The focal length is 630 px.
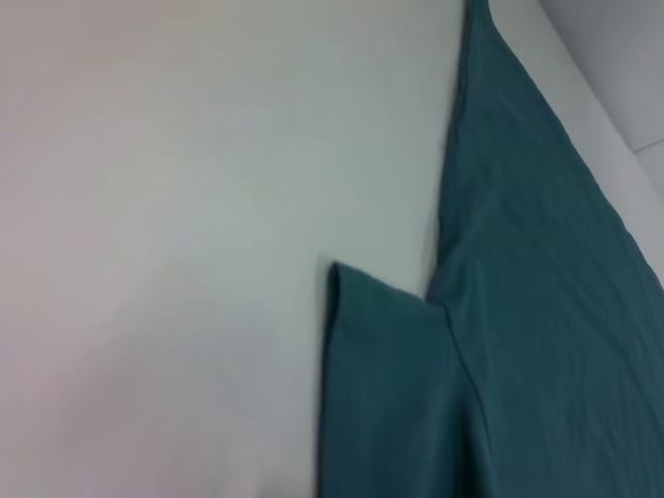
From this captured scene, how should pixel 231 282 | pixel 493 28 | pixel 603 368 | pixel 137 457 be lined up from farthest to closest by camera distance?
pixel 493 28
pixel 603 368
pixel 231 282
pixel 137 457

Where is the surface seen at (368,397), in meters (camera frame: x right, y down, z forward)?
(0.018, 0.060, 0.263)

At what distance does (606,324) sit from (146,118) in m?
0.468

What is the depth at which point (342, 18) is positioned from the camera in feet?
1.255

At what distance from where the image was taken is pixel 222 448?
19.6cm

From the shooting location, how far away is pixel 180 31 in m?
0.258

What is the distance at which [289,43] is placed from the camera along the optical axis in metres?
0.323

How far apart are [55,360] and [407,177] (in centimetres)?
24.6

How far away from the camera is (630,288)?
0.669m

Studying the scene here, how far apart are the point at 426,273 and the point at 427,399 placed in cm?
7.8

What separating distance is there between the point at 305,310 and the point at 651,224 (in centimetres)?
80.8

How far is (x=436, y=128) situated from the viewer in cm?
43.3

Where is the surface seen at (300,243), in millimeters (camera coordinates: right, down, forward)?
(-11, -4, 266)

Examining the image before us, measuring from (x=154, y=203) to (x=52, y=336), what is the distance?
0.199 feet

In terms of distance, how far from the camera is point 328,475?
0.746 feet

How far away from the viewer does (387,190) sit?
34.5cm

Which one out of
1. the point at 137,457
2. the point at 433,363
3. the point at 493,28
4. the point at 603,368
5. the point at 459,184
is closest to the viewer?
the point at 137,457

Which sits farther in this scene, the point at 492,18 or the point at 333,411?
the point at 492,18

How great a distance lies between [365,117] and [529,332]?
0.594ft

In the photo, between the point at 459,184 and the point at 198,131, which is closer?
the point at 198,131

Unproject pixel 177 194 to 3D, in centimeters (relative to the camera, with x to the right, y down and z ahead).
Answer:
(-5.2, -2.1, 22.2)

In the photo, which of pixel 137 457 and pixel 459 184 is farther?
pixel 459 184

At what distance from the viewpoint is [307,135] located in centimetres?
30.3
